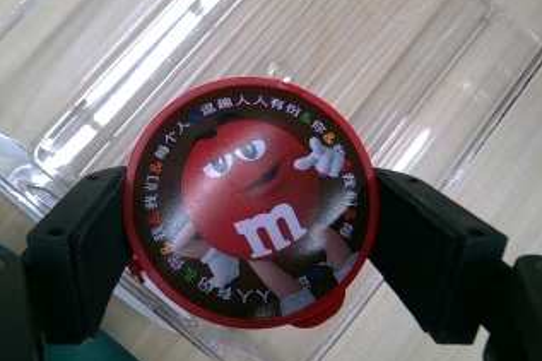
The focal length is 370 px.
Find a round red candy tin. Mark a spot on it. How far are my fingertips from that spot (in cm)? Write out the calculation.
Where the fingertips would meet: at (257, 200), depth: about 11.2 cm
Round red candy tin: at (250, 206), depth: about 9.0 cm
Forward = object depth - fingertip depth = 9.0 - 11.2 = -2.2 cm
Right of the fingertips: about -0.3 cm
Down from the fingertips: about 0.1 cm
Total distance = sqrt(forward^2 + right^2 + down^2) = sqrt((-2.2)^2 + (-0.3)^2 + 0.1^2) = 2.2 cm
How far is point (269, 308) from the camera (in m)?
0.088
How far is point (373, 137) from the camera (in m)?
0.217
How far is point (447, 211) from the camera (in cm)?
7.9
